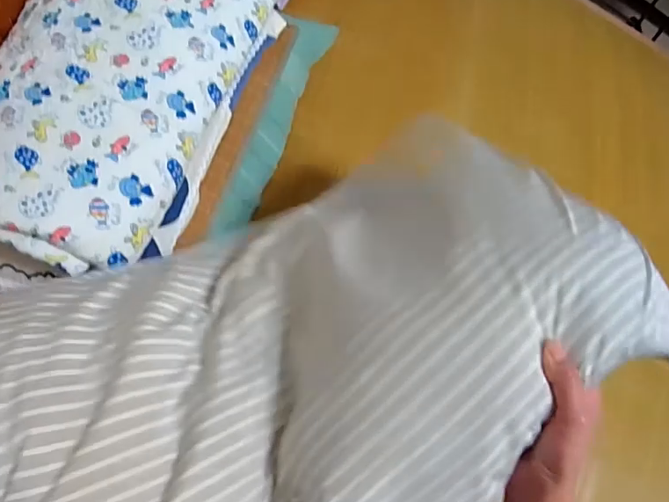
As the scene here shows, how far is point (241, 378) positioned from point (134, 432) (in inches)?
3.81

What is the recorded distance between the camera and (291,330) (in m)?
0.443

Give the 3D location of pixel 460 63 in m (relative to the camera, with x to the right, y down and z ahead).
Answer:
(0.292, -0.401, 1.117)

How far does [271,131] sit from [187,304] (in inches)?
19.72

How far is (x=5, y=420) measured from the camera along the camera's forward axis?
0.967 feet

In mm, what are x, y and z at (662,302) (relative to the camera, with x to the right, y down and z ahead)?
(302, 40, 422)

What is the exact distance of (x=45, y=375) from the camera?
0.326 metres

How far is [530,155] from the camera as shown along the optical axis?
111.1 centimetres

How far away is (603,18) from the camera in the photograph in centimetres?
136.5

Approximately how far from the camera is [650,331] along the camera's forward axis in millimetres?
368

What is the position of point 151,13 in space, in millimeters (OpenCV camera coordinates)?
(-233, -331, 663)

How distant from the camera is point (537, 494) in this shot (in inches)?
13.45

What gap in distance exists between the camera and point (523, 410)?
0.340 meters

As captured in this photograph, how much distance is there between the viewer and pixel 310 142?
0.947m
